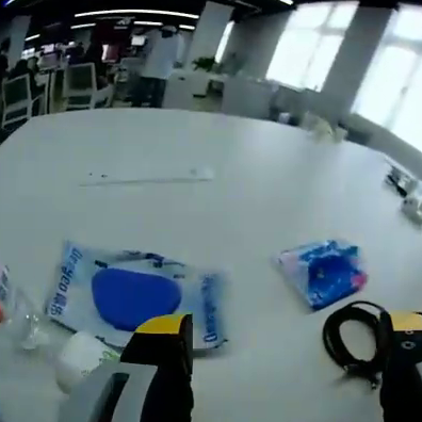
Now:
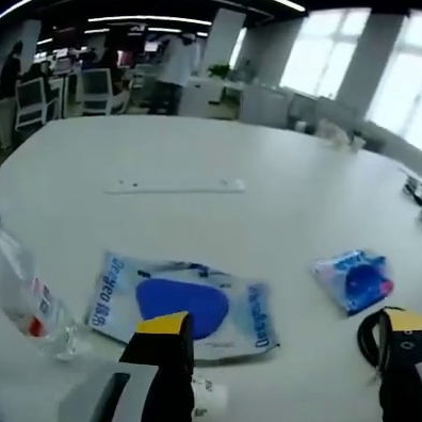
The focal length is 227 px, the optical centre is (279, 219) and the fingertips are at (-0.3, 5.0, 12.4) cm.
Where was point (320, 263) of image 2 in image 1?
[286, 254]
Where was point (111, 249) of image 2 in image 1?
[71, 239]
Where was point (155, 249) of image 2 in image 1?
[114, 239]
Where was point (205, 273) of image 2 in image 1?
[159, 263]
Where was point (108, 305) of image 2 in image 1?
[65, 295]
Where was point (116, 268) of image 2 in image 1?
[74, 258]
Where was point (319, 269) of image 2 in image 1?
[283, 259]
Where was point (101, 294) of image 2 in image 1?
[60, 284]
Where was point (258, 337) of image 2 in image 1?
[207, 331]
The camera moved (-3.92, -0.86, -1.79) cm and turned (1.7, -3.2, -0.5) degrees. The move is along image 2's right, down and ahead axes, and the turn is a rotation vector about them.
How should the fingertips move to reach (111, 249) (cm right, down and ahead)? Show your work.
Match in image 1: (71, 239)
Lens distortion: too large to triangulate
Depth ≈ 25.2 cm
Right of the camera ≈ -23.8 cm
Down from the camera ≈ 4.3 cm
From the fingertips = (right, down, depth) − fingertips = (-23.8, 4.3, 25.2) − (-0.3, 5.0, 12.4) = (-23.5, -0.7, 12.8) cm
Between the fingers? no
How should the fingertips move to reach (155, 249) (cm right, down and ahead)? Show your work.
Match in image 1: (114, 239)
Lens distortion: too large to triangulate
Depth ≈ 28.5 cm
Right of the camera ≈ -17.8 cm
Down from the camera ≈ 4.3 cm
From the fingertips = (right, down, depth) − fingertips = (-17.8, 4.3, 28.5) − (-0.3, 5.0, 12.4) = (-17.5, -0.7, 16.1) cm
Between the fingers? no
